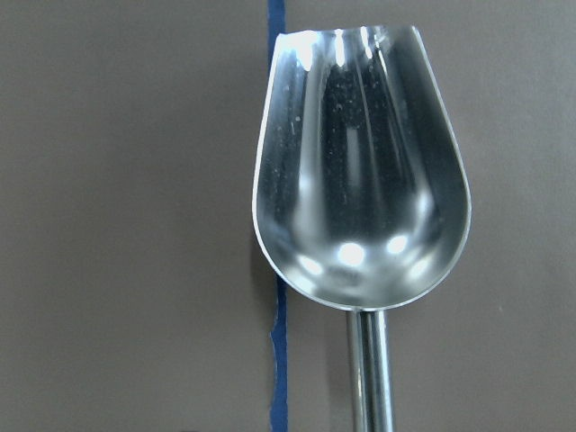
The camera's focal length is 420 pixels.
The distance from the camera to the point at column 73, row 214 is 0.237 metres.
The estimated depth of the point at column 273, row 25 from the camera is 0.232 metres.
The depth of the point at column 72, row 405 is 0.238 metres.
Measured from the camera, the point at column 469, row 33 is 0.228 metres away.
The distance between the lens and the point at column 208, row 62 is 0.233 metres.
